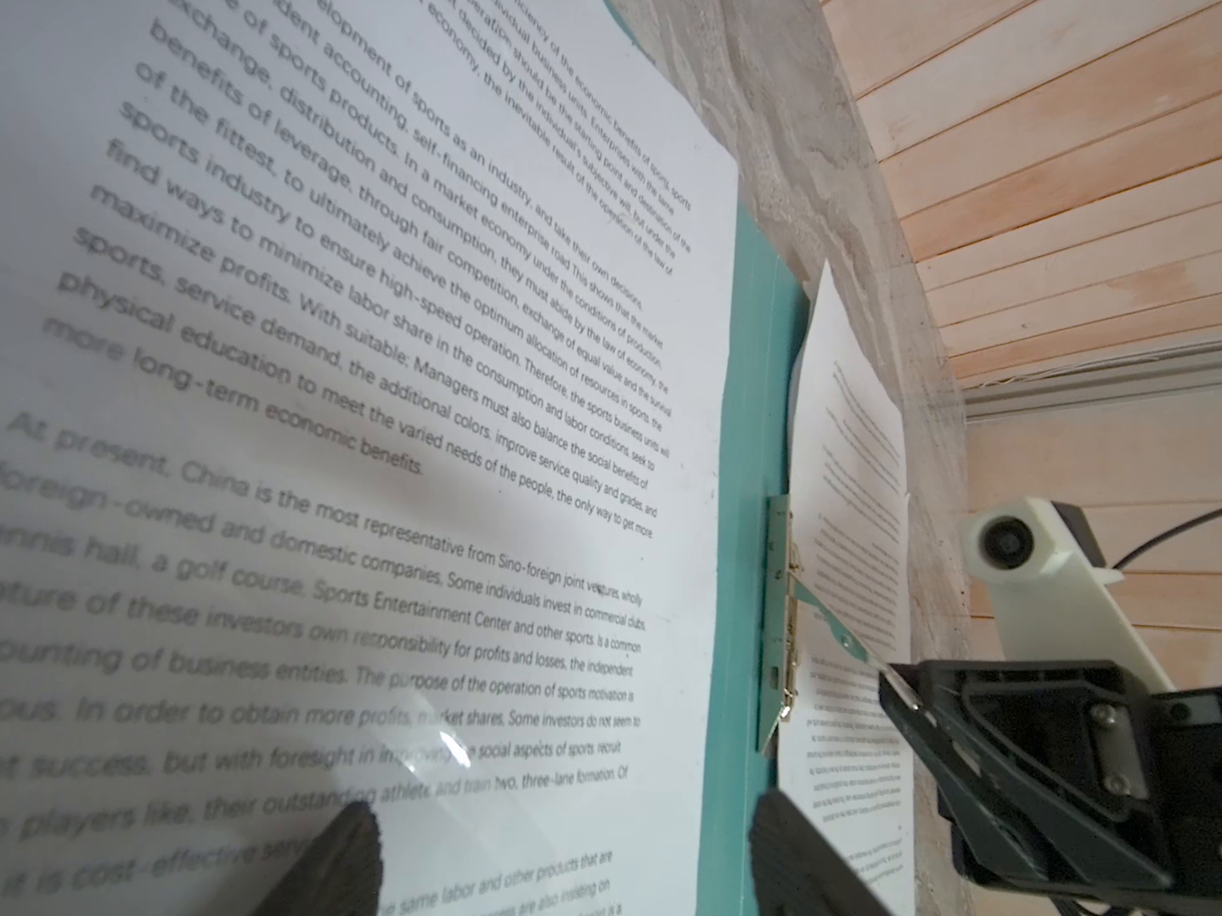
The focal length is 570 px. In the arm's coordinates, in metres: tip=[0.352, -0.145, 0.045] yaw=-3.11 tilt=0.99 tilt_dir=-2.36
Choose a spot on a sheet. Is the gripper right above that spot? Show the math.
Sheet: at (255, 274)
Where the gripper would land: (444, 786)
Offset right in the image: about -0.042 m
Offset up in the image: about 0.084 m
Image right, in the arm's axes = (cos(yaw), sin(yaw)) = (cos(-3.11), sin(-3.11)) = (-1.000, -0.032)
Image up, in the arm's axes = (-sin(yaw), cos(yaw)) = (0.032, -1.000)
Move = offset right * image right + offset up * image up = -0.042 * (-1.000, -0.032) + 0.084 * (0.032, -1.000) = (0.045, -0.083) m
Target = tip + move = (0.352, -0.145) + (0.045, -0.083) = (0.397, -0.228) m
Length of the move = sqrt(0.045^2 + (-0.083)^2) = 0.094 m
Lined up (within 0.02 m)? 0.094 >= 0.02, so no
